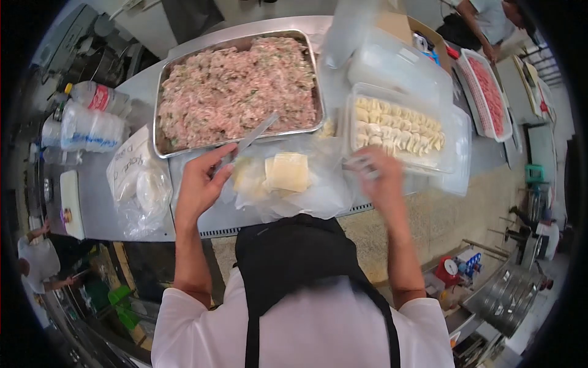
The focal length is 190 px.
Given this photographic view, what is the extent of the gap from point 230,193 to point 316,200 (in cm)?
23.2

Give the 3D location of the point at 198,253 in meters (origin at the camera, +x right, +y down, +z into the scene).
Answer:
(-0.166, 0.121, 0.282)

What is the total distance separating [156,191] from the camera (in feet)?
1.395

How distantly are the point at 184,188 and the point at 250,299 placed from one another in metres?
0.184

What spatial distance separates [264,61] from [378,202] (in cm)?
45.4

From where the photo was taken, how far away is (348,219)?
1.415 m

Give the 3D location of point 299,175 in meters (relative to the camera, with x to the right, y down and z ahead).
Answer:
(0.014, -0.021, 0.458)

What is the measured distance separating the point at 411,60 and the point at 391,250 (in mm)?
561

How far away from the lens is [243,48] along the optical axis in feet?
1.426

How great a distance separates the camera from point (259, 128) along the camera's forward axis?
30.6 cm

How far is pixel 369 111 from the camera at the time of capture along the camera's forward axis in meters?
0.377

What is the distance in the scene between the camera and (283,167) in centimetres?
45.5

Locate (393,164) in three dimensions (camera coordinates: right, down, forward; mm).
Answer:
(155, -30, 262)

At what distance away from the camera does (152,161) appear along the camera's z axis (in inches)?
16.46

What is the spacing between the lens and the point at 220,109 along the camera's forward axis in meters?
0.438

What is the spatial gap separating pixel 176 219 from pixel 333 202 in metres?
0.363

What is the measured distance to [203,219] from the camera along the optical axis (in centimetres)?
51.6
